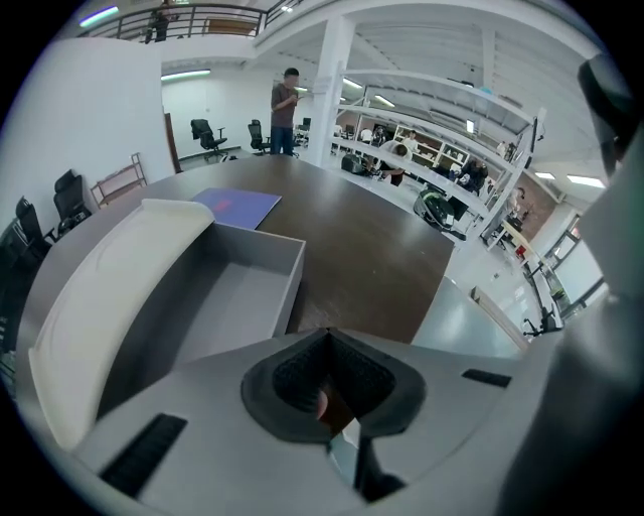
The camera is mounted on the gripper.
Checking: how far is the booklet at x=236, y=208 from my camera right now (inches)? Roughly 10.8 inches.
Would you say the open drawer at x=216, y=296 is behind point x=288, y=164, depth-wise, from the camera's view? No.
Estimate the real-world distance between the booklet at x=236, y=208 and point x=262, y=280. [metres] Roughly 0.194 metres.
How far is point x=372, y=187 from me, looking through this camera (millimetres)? Roughly 1680 millimetres.
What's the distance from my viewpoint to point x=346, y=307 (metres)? Roughly 0.168 metres.
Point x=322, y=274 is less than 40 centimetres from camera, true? Yes.
